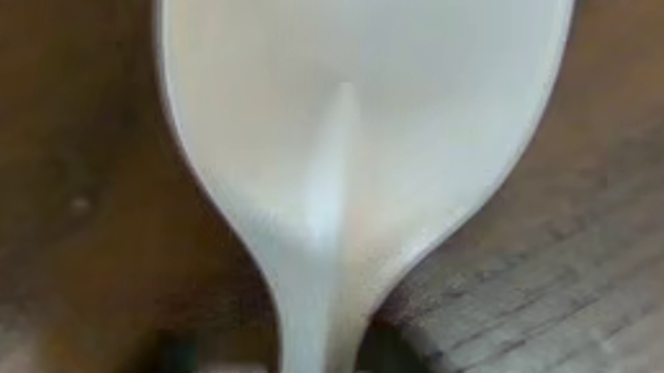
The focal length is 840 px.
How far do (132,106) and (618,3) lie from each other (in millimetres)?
53

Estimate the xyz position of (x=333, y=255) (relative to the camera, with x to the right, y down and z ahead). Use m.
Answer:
(0.000, 0.007, 0.091)

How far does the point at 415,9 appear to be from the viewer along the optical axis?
0.269ft

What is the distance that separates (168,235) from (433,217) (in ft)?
0.10

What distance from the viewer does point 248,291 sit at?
0.320 ft

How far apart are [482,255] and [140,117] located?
0.136ft

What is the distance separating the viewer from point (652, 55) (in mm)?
91

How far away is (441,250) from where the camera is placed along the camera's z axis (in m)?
0.10

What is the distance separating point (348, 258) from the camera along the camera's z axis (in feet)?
0.30

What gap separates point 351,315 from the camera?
0.10 meters

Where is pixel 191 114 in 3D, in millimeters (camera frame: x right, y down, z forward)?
(-14, -7, 84)

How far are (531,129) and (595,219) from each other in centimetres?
1.4

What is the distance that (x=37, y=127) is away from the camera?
89 mm

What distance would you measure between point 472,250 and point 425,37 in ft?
0.09

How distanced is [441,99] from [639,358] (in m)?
0.04

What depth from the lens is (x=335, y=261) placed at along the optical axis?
9.1 centimetres

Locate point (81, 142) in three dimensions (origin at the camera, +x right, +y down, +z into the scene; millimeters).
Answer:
(-28, -5, 90)

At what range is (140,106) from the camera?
0.294 feet
